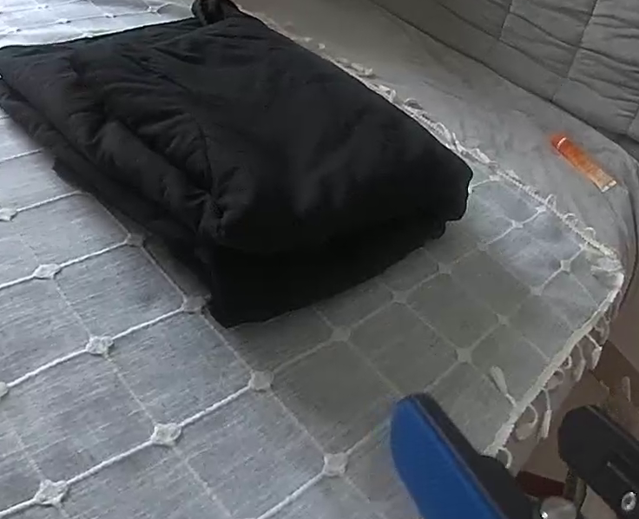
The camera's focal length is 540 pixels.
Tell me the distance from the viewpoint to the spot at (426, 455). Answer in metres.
around 0.110 m
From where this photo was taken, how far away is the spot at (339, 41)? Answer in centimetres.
around 81.4 cm
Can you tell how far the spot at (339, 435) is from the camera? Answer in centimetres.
around 32.7 cm
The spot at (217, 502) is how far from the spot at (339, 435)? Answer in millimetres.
around 91 mm
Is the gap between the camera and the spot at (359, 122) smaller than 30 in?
yes
